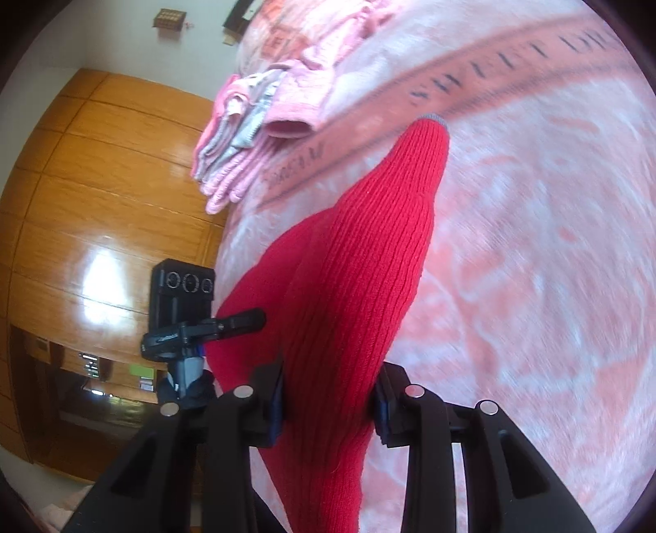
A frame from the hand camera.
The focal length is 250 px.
Prompt: How far does the pink blanket at (532, 246) lie from the point of view of this shot? A rough figure will do.
Response: Around 11 centimeters.

Prompt: Tell me the distance from the viewpoint to the spot at pixel (342, 371). A rough figure will do.
Response: Maybe 8 centimeters.

Prompt: The spot at pixel (397, 117) further away than the spot at pixel (476, 226)?
Response: yes

